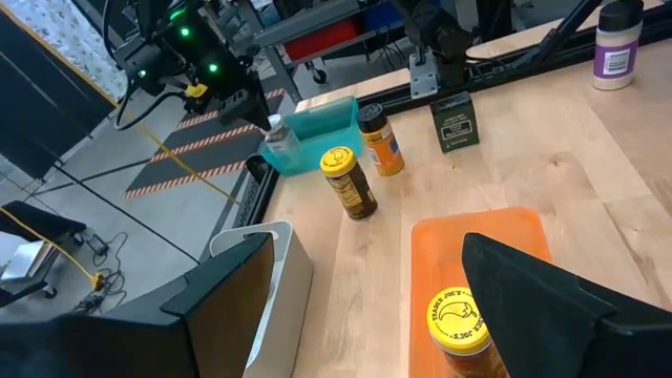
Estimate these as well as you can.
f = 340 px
[request] Determine the displacement, expressed in the gripper frame, that brings the fingertips to the yellow lid located at (458,331).
A. 8 centimetres right, 12 centimetres up and 10 centimetres forward B. 8 centimetres right, 12 centimetres down and 10 centimetres forward C. 8 centimetres left, 12 centimetres up and 10 centimetres forward D. 8 centimetres left, 12 centimetres down and 10 centimetres forward
[reply] B. 8 centimetres right, 12 centimetres down and 10 centimetres forward
[request] how far r the fingers from the yellow-lidded jar located at (339,166)
A. 14 centimetres B. 9 centimetres C. 22 centimetres D. 34 centimetres
[reply] D. 34 centimetres
